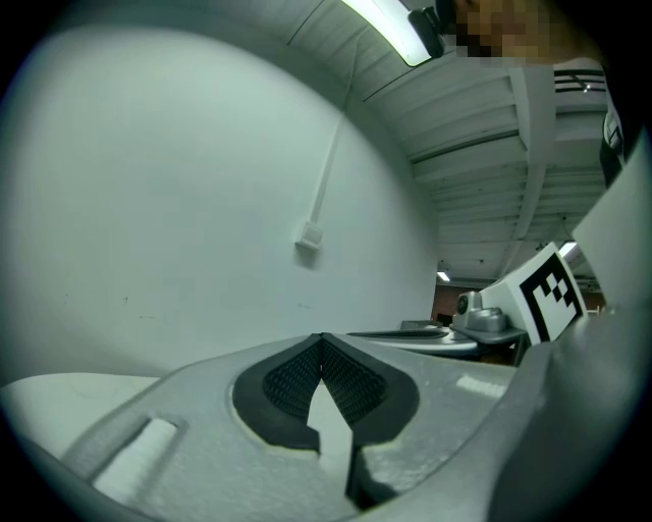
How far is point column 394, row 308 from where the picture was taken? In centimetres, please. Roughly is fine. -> 105cm
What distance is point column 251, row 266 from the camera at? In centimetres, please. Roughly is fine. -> 48cm
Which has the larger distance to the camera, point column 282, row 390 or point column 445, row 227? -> point column 445, row 227
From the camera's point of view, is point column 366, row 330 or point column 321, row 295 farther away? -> point column 366, row 330
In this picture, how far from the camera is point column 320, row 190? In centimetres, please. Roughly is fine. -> 64cm
